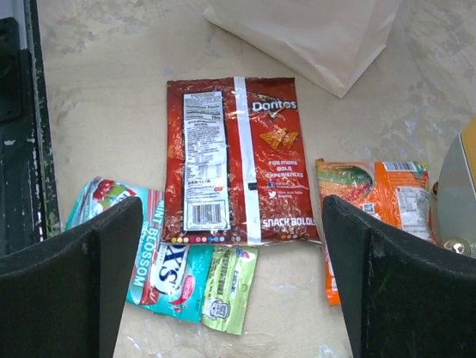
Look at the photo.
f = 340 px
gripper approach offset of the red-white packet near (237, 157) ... 18.5 centimetres.
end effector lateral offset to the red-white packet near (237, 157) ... Right by 0.5 centimetres.
